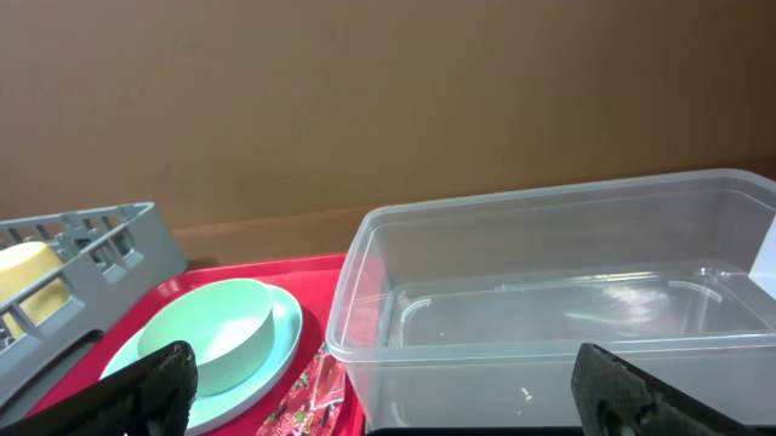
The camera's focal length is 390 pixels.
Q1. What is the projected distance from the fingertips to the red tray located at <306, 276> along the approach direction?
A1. It's 0.326 m.

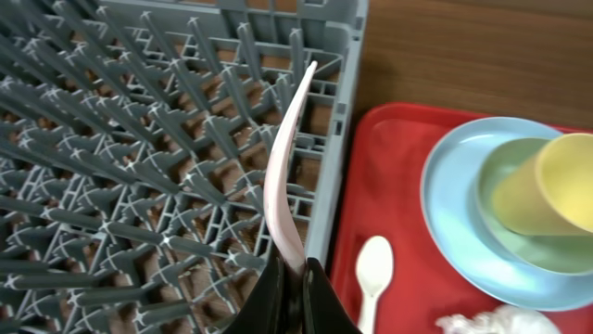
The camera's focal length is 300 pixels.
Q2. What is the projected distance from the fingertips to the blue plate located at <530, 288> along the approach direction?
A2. It's 0.125 m.

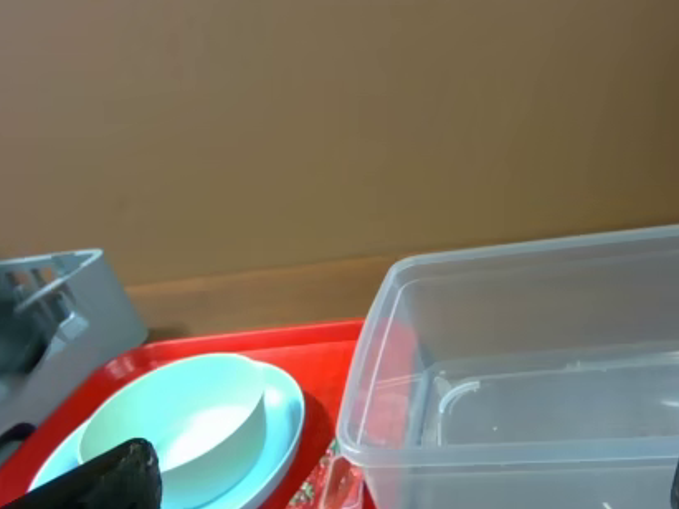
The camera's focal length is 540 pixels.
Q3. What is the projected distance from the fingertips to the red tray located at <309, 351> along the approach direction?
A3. It's 0.324 m.

